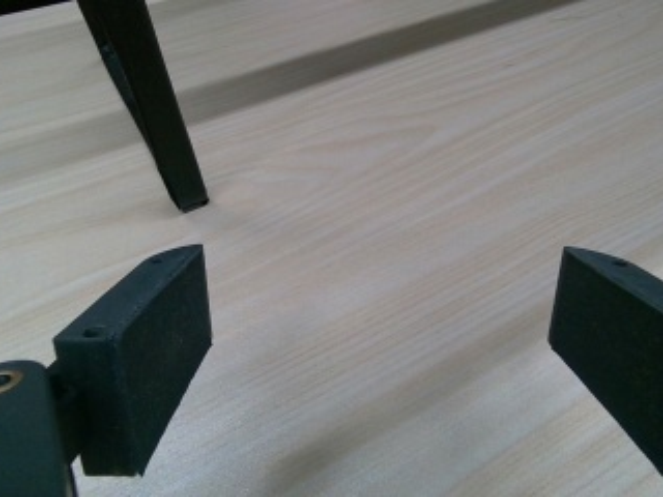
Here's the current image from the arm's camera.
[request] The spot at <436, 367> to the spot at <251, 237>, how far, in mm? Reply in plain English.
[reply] Going straight from the spot at <436, 367> to the spot at <251, 237> covers 95 mm.
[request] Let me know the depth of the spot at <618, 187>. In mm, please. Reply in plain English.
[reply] Relative to the camera, the spot at <618, 187> sits at a depth of 198 mm.
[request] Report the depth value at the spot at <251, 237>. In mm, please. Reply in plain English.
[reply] The spot at <251, 237> sits 194 mm from the camera.
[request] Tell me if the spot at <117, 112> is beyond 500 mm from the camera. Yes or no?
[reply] no
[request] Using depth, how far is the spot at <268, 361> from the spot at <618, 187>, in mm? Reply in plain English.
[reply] The spot at <268, 361> and the spot at <618, 187> sit about 170 mm from each other.
